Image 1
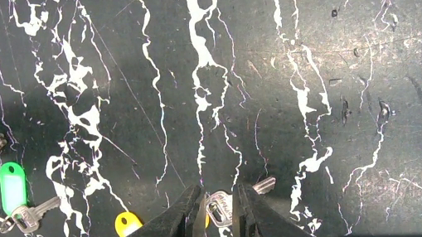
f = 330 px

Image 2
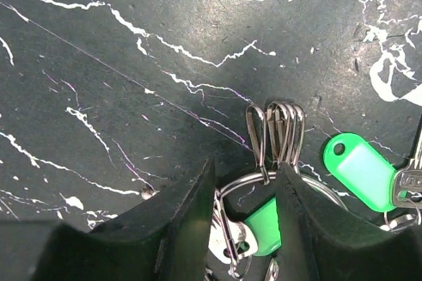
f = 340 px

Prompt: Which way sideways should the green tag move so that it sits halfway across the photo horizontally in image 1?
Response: right

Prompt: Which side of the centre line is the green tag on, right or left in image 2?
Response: right

